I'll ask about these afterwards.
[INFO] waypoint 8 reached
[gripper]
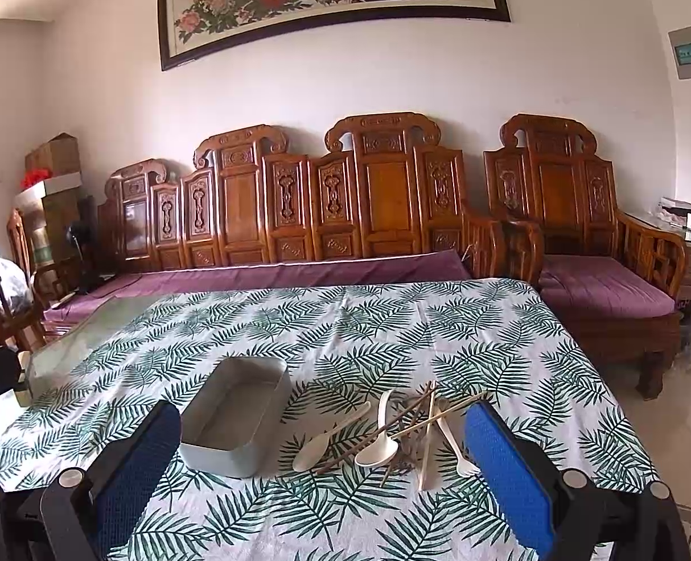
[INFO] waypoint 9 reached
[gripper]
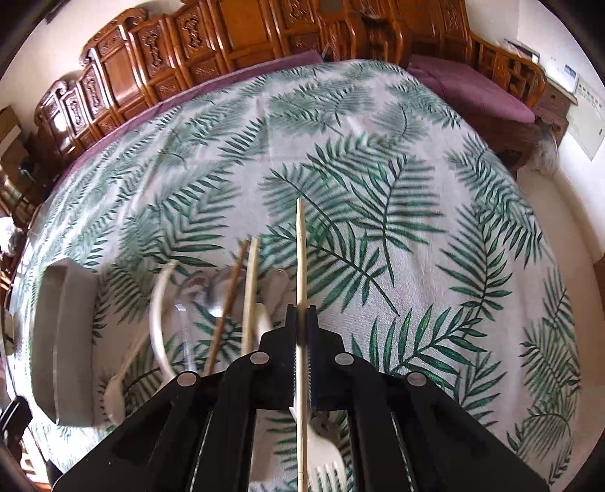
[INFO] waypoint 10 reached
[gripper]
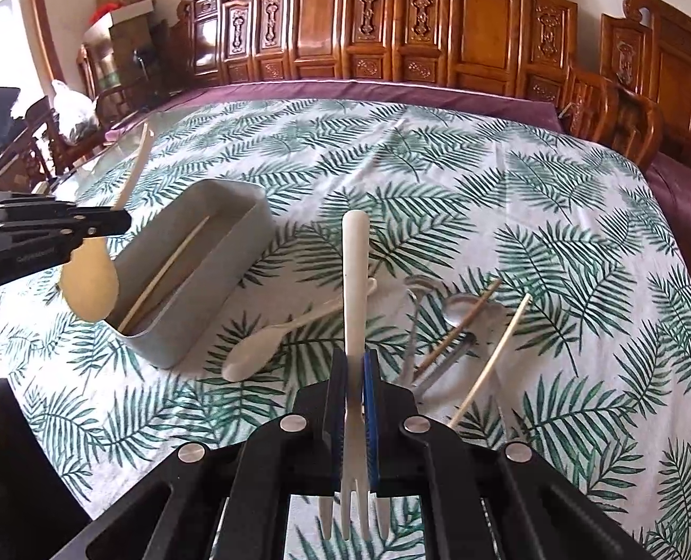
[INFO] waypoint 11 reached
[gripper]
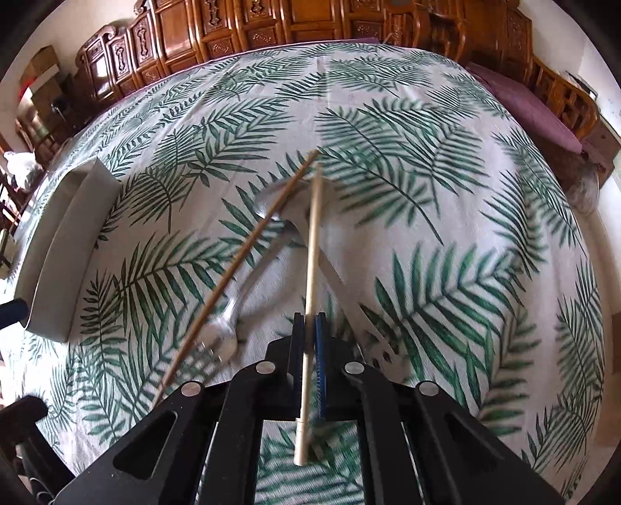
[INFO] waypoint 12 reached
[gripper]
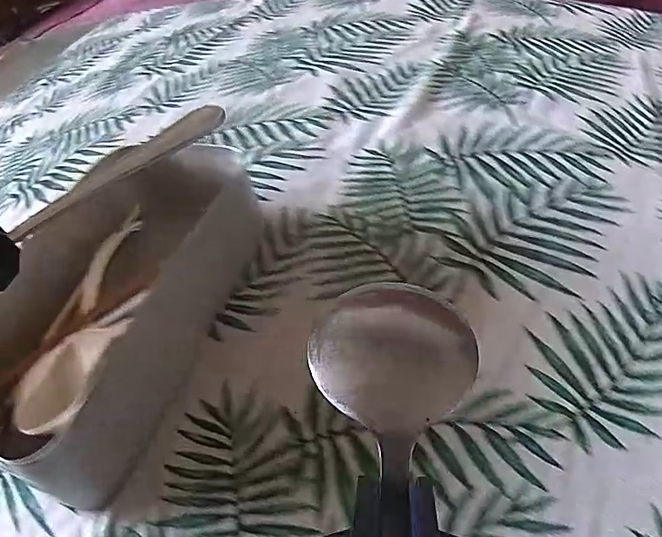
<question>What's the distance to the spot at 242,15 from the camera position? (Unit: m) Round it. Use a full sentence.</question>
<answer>Along the camera's viewing axis, the spot at 242,15 is 0.7 m out.</answer>
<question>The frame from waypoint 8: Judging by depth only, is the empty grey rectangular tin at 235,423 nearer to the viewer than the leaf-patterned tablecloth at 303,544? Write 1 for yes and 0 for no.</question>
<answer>0</answer>
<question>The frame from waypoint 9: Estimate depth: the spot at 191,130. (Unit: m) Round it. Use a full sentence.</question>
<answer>Measured from the camera, the spot at 191,130 is 0.3 m away.</answer>
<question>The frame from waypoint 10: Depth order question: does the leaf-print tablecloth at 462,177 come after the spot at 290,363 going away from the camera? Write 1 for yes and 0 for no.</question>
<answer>1</answer>
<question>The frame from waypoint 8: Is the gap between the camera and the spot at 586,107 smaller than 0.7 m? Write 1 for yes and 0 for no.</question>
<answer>0</answer>
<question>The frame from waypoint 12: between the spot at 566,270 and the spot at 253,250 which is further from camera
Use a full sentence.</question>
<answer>Between the spot at 566,270 and the spot at 253,250, the object deeper in the scene is the spot at 253,250.</answer>
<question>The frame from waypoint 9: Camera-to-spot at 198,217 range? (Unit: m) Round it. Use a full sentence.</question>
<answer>From where the picture was taken, the spot at 198,217 is about 0.2 m away.</answer>
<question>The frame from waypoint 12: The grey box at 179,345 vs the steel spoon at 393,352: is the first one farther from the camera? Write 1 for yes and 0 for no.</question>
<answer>1</answer>
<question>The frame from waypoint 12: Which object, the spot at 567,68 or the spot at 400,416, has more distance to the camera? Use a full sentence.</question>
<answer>Between the spot at 567,68 and the spot at 400,416, the object deeper in the scene is the spot at 567,68.</answer>
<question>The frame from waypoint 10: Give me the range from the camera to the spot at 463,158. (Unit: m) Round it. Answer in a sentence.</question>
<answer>The distance from the camera to the spot at 463,158 comes out to 0.4 m.</answer>
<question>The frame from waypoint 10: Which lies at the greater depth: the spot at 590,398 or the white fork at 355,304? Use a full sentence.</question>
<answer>Of the spot at 590,398 and the white fork at 355,304, the camera is farther from the spot at 590,398.</answer>
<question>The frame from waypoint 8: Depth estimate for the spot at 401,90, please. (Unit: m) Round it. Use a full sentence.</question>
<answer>Along the camera's viewing axis, the spot at 401,90 is 1.4 m out.</answer>
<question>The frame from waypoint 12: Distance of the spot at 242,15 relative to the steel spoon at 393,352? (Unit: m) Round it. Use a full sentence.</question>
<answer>Going straight from the steel spoon at 393,352 to the spot at 242,15 covers 0.6 m.</answer>
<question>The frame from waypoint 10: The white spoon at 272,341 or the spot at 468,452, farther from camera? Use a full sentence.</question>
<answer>Of the pair the white spoon at 272,341 and the spot at 468,452, the one farther out is the white spoon at 272,341.</answer>
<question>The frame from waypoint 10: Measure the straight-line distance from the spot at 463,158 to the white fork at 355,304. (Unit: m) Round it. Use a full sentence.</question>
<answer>The 3D distance between the spot at 463,158 and the white fork at 355,304 comes to 0.4 m.</answer>
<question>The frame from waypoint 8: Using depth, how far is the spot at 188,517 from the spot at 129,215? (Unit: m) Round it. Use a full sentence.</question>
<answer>The real-world distance between the spot at 188,517 and the spot at 129,215 is approximately 2.0 m.</answer>
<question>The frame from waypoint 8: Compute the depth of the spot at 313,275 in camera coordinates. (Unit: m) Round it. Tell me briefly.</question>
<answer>The depth at the spot at 313,275 is 1.4 m.</answer>
